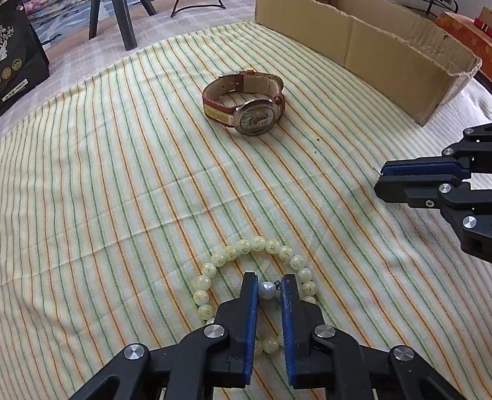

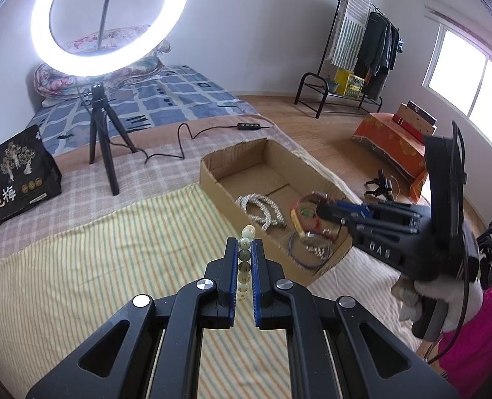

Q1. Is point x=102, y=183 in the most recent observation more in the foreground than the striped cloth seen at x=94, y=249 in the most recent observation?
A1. nope

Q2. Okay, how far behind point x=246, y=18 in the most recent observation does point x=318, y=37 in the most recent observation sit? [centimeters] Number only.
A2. 39.3

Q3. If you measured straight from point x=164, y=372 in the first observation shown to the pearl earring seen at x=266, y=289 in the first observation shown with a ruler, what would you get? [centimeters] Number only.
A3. 6.7

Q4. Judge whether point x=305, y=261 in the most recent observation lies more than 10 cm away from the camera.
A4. yep

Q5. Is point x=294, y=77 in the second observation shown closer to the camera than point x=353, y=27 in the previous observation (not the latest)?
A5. nope

